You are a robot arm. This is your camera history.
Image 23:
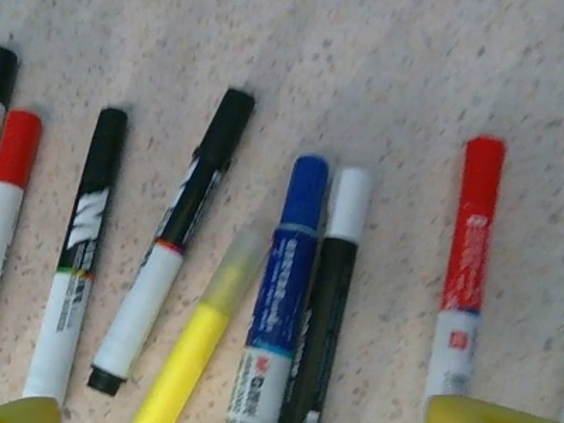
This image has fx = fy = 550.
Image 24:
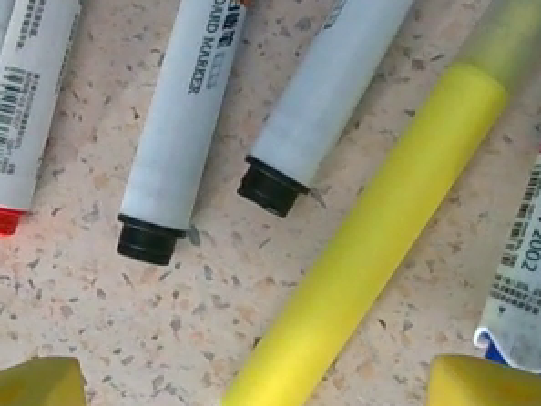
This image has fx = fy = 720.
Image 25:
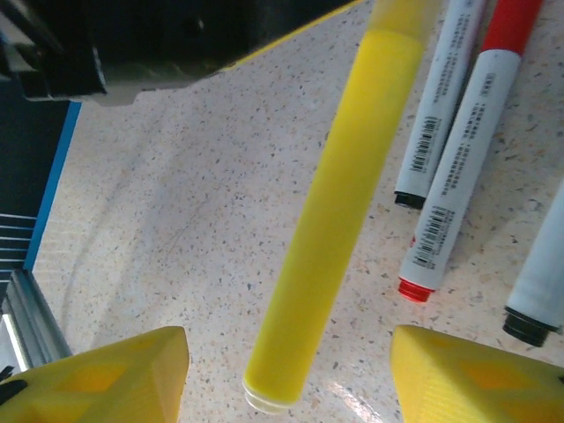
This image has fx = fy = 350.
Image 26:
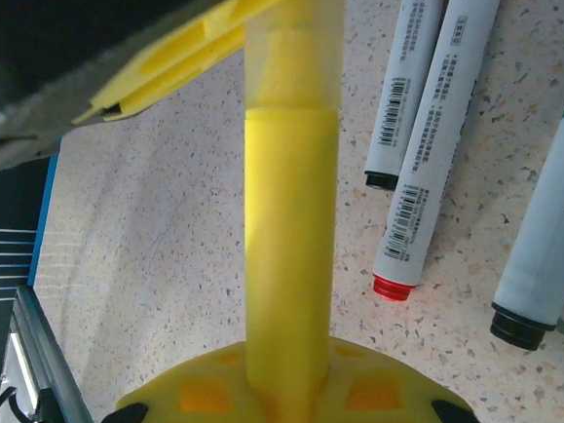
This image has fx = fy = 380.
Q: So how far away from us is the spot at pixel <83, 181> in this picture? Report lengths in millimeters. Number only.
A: 410
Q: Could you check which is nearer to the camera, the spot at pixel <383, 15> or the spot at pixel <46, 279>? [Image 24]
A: spot at pixel <383, 15>
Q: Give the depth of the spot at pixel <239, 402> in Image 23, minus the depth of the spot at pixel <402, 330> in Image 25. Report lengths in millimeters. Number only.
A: 119
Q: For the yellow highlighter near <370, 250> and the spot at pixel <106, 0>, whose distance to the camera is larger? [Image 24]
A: spot at pixel <106, 0>
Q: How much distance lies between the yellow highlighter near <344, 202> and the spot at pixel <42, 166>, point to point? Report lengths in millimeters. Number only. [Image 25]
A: 584
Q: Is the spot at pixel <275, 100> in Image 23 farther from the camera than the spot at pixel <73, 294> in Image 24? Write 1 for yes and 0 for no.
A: 1
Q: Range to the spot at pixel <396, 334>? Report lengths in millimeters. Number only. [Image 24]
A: 167
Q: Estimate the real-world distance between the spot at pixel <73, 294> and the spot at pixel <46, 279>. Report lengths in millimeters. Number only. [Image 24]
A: 8
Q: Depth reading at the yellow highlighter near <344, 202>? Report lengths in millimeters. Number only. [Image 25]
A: 86
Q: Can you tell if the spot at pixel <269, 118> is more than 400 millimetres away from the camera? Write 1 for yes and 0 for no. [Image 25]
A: 0
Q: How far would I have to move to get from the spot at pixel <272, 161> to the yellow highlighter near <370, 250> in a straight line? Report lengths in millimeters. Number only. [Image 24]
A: 29
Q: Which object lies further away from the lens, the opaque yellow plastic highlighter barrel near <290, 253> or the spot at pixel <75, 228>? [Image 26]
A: spot at pixel <75, 228>
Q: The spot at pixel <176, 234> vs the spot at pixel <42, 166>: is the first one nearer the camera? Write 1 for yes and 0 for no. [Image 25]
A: 1
